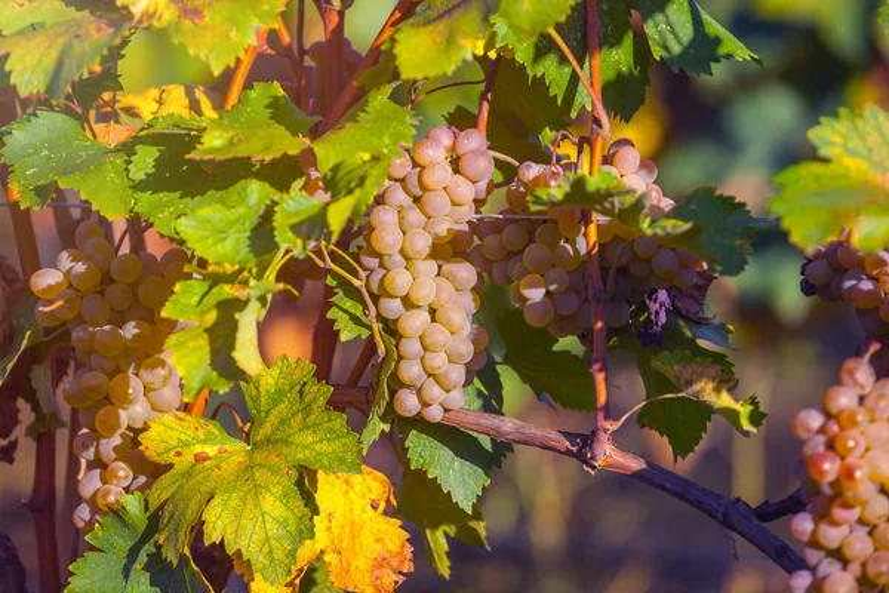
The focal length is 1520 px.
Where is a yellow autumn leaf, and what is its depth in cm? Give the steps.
Location: (169, 101)
Opposite edges: (116, 103), (221, 101)
Apparent span = √((221 − 116)² + (103 − 101)²) = 105 px
True span ≈ 6.8 cm
Distance from the camera = focal length × true span / apparent span = 1520 × 6.8 / 105 = 98.4 cm
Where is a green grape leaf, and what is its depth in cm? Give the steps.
Location: (252, 469)
Opposite edges: (163, 546), (329, 395)
Apparent span = √((329 − 163)² + (546 − 395)²) = 224 px
True span ≈ 12.3 cm
Distance from the camera = focal length × true span / apparent span = 1520 × 12.3 / 224 = 83.5 cm
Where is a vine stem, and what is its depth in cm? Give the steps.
Location: (614, 461)
Opposite edges: (338, 386), (805, 564)
Apparent span = √((805 − 338)² + (564 − 386)²) = 500 px
True span ≈ 26.1 cm
Distance from the camera = focal length × true span / apparent span = 1520 × 26.1 / 500 = 79.3 cm
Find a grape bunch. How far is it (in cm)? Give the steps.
Location: (113, 356)
Opposite edges: (95, 223), (116, 504)
Apparent span = √((116 − 95)² + (504 − 223)²) = 282 px
True span ≈ 16.2 cm
Distance from the camera = focal length × true span / apparent span = 1520 × 16.2 / 282 = 87.3 cm
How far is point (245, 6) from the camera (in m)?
0.780
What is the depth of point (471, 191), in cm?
83.3
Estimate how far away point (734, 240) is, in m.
0.755
